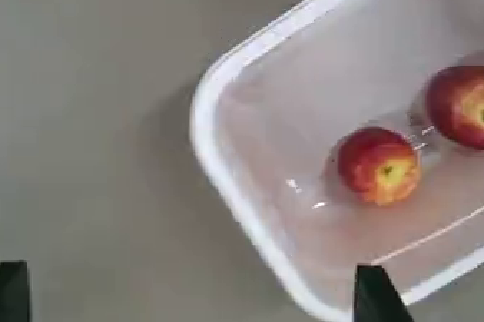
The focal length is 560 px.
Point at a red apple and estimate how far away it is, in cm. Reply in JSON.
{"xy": [474, 102], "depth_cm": 48.3}
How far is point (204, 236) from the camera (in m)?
0.55
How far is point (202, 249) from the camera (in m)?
0.55
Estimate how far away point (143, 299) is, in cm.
55.6
